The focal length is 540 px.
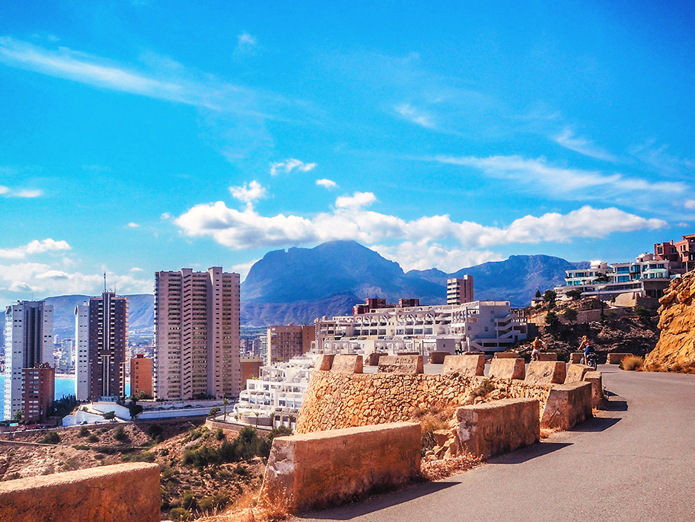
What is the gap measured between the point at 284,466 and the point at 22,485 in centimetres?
216

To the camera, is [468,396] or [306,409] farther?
[306,409]

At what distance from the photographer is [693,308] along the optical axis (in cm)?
2324

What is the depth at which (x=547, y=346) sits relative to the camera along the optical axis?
66.8 m

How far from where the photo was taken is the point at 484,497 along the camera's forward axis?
5453 millimetres

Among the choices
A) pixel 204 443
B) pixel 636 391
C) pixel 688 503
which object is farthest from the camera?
pixel 204 443

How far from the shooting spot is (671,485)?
5455 mm

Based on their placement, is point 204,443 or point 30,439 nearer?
point 204,443

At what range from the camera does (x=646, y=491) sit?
5319 millimetres

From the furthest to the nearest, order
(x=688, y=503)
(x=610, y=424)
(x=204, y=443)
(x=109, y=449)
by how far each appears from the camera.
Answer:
(x=109, y=449)
(x=204, y=443)
(x=610, y=424)
(x=688, y=503)

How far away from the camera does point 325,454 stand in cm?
516

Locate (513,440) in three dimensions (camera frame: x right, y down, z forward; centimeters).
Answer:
(243, 264, 783)

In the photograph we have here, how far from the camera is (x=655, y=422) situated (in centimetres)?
942

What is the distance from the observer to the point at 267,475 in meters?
5.17

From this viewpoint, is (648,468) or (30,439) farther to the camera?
(30,439)

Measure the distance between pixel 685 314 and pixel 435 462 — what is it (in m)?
21.5

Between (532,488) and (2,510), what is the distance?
4.80 meters

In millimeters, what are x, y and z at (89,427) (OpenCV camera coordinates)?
(-35469, 23026, 74237)

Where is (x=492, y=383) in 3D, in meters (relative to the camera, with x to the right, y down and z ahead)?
(4.08, 3.48, 15.11)

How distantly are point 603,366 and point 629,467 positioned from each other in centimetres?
2645

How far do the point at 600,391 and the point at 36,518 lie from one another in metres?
12.3

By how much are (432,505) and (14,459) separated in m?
63.5

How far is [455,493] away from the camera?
18.6 feet
